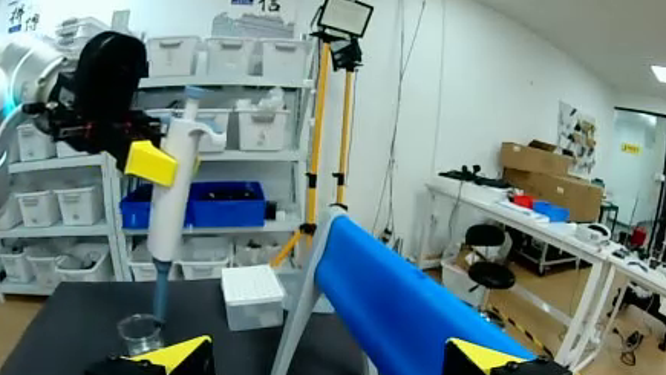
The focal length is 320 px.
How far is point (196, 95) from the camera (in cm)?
22.1
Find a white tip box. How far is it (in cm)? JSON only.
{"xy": [251, 296], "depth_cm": 54.0}
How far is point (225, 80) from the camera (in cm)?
152.9
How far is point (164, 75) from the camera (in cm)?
143.2
